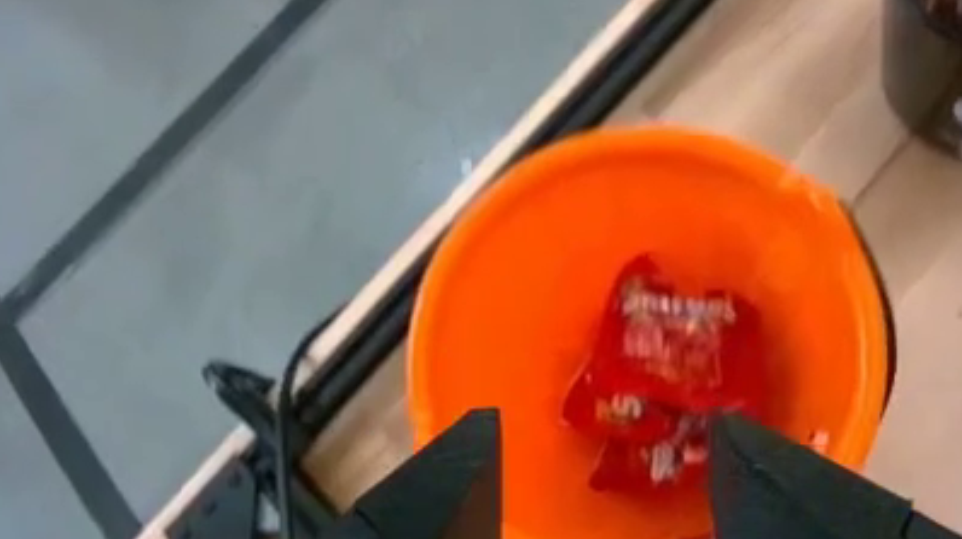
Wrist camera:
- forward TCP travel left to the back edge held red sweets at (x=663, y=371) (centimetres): 22.9
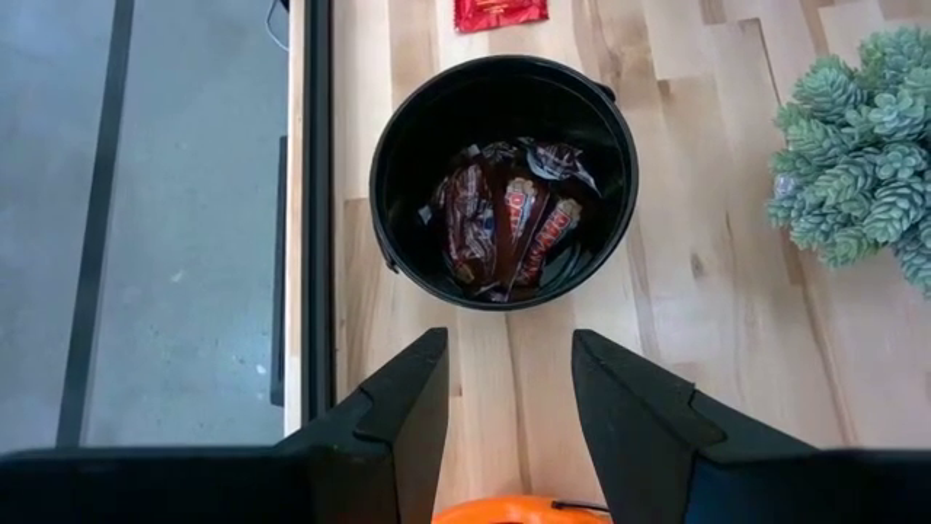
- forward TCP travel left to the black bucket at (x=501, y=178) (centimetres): 22.8
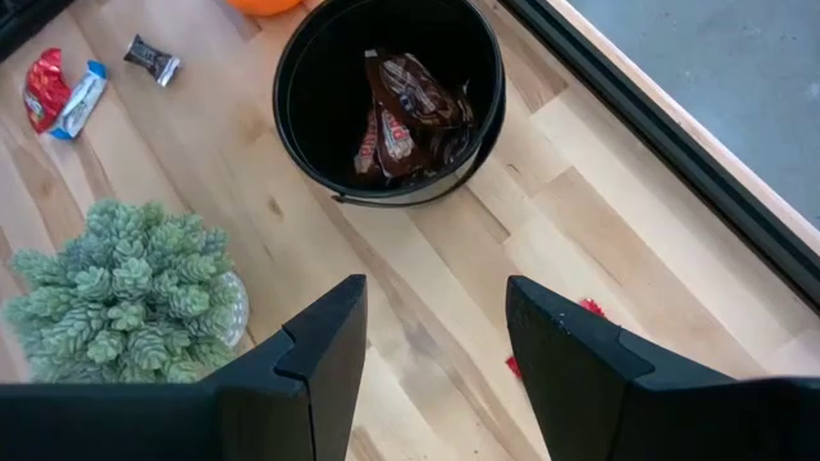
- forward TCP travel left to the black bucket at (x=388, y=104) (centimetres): 23.4
